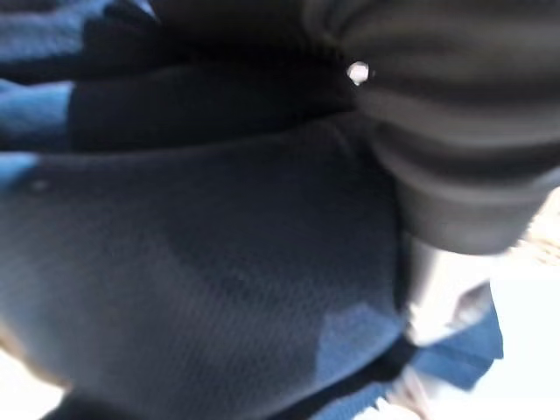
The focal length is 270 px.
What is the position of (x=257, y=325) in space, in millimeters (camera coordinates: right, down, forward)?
(-7, 24, 66)

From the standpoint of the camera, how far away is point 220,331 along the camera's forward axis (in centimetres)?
6.4

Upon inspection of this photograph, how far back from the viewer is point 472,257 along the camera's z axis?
6.8 cm

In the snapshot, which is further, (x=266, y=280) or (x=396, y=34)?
(x=266, y=280)

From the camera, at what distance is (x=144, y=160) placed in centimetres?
6.3

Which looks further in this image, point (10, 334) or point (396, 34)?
point (10, 334)

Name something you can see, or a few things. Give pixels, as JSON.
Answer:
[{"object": "blue fabric", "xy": [176, 263]}]

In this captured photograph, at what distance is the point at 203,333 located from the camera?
0.063m

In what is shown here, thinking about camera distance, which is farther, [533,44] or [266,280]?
[266,280]

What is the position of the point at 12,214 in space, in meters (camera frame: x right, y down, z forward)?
(-0.056, -0.002, 0.056)

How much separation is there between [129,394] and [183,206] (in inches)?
1.79

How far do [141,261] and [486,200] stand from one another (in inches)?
2.95

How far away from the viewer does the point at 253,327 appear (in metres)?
0.066

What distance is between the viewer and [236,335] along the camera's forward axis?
2.55 inches

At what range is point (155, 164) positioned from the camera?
2.49 inches

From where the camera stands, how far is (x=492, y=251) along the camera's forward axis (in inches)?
2.65
